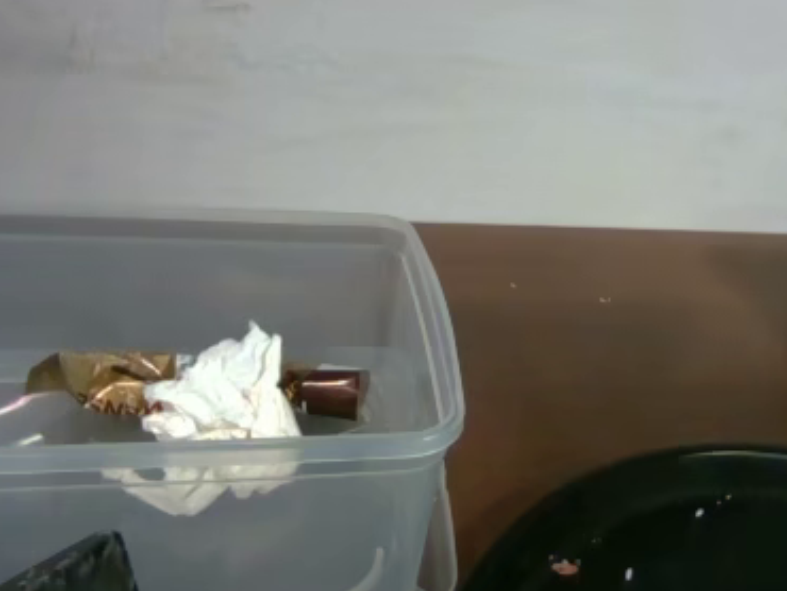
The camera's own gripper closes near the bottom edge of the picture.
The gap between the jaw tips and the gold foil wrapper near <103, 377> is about 30.5 centimeters.
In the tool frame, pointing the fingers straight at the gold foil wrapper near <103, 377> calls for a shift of 18.4 centimeters left and 10.2 centimeters down.
